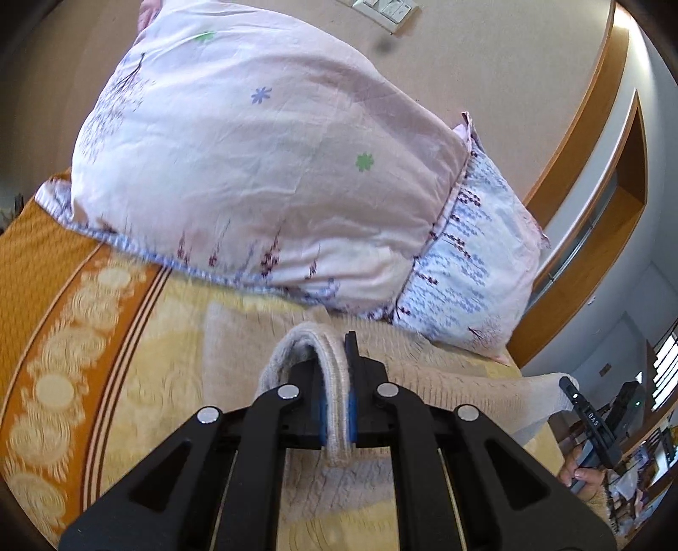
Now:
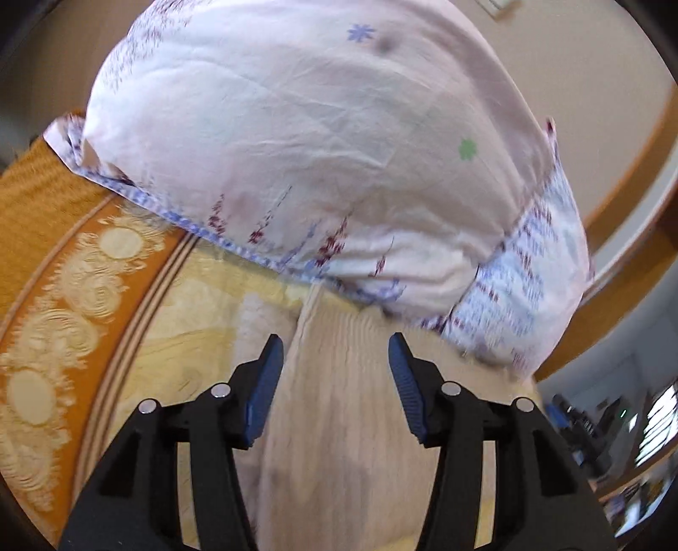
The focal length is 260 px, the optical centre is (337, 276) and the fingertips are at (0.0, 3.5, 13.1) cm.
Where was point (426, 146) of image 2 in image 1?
[325, 169]
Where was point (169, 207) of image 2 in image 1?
[147, 247]
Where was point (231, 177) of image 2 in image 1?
[188, 219]
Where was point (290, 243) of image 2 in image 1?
[238, 262]
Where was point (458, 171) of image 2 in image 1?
[360, 181]
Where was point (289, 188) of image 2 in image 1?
[229, 221]
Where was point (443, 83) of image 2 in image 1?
[331, 116]
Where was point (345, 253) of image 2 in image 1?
[282, 264]
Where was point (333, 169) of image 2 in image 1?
[257, 202]
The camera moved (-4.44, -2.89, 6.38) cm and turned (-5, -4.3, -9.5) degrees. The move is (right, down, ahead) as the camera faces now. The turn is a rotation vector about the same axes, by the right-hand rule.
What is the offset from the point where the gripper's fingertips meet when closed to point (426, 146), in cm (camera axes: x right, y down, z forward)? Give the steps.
Match in image 1: (325, 169)
Lens distortion: too large to triangulate
Estimated depth ≈ 18.2 cm
Right of the camera ≈ 7.1 cm
Down from the camera ≈ -10.4 cm
From the fingertips = (right, down, depth) - fingertips = (7.1, -10.4, 18.2) - (0.0, 3.5, 13.1) = (7.1, -13.9, 5.1) cm
Between the fingers? no
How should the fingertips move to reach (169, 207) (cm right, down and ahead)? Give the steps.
Match in image 1: (147, 247)
Lens distortion: too large to triangulate
Estimated depth ≈ 18.9 cm
Right of the camera ≈ -14.8 cm
Down from the camera ≈ -6.1 cm
From the fingertips = (right, down, depth) - fingertips = (-14.8, -6.1, 18.9) - (0.0, 3.5, 13.1) = (-14.8, -9.6, 5.8) cm
Between the fingers? no
